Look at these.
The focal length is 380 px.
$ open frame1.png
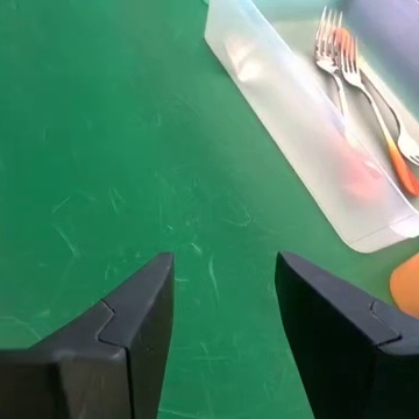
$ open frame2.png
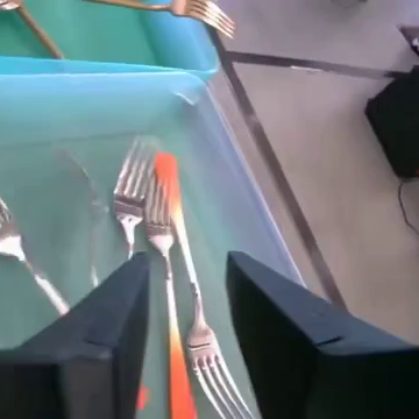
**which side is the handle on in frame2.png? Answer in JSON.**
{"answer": "left"}

